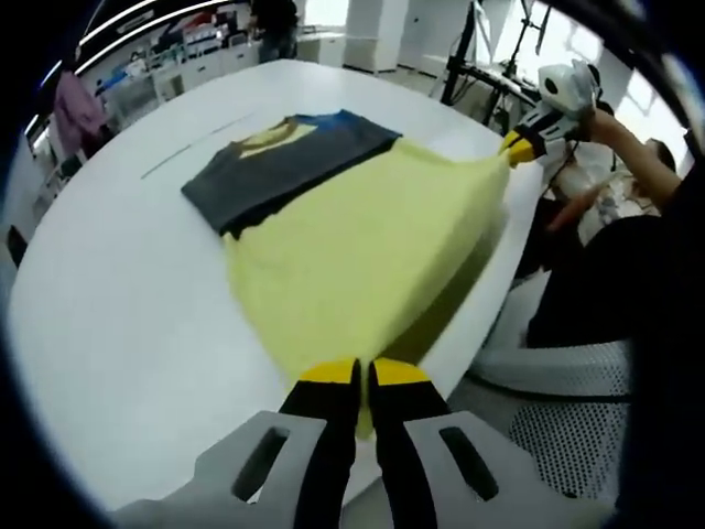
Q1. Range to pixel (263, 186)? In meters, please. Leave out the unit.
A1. 0.260

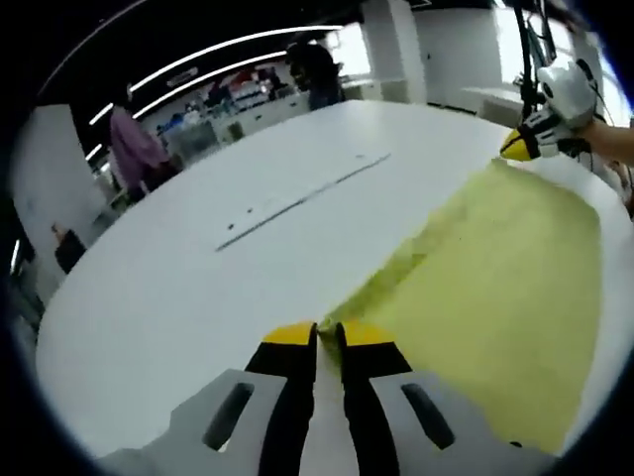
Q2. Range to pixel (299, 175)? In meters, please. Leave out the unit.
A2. 0.316

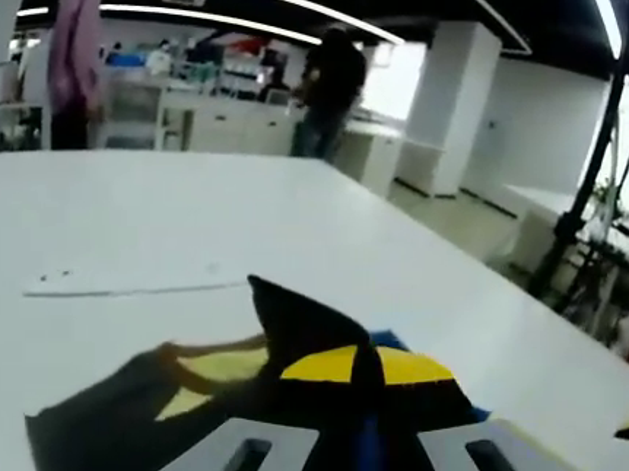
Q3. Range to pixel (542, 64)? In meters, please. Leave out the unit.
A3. 3.283

